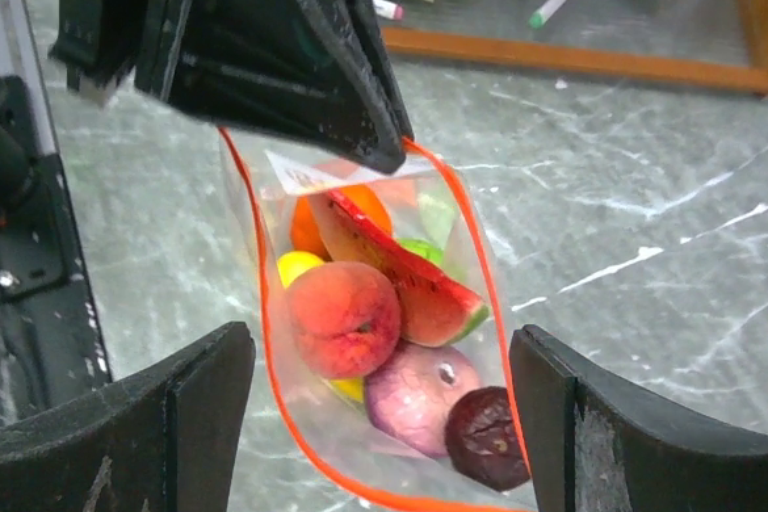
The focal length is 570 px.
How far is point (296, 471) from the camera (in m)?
0.383
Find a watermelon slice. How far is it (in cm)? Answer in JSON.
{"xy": [443, 307], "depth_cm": 29.0}
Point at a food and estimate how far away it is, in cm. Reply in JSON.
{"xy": [343, 302], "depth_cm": 30.0}
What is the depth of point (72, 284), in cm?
41.8
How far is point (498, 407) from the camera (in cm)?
29.3
